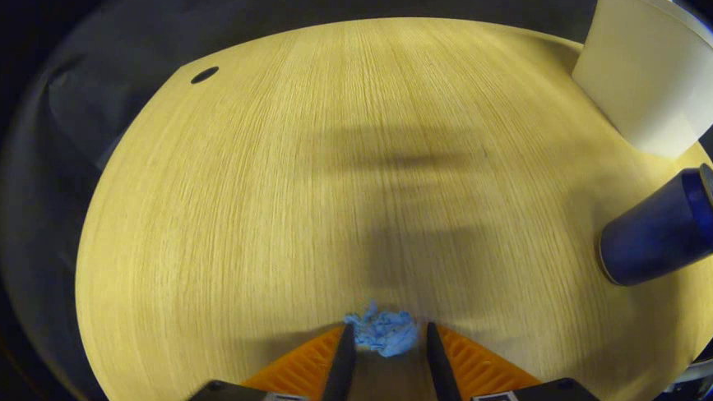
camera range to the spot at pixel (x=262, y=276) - 16.6 centimetres
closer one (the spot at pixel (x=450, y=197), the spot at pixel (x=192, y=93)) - the spot at pixel (x=450, y=197)
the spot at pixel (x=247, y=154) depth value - 22.6 centimetres
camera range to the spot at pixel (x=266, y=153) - 22.3 centimetres
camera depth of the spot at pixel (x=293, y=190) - 19.8 centimetres
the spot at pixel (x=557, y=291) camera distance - 13.2 centimetres
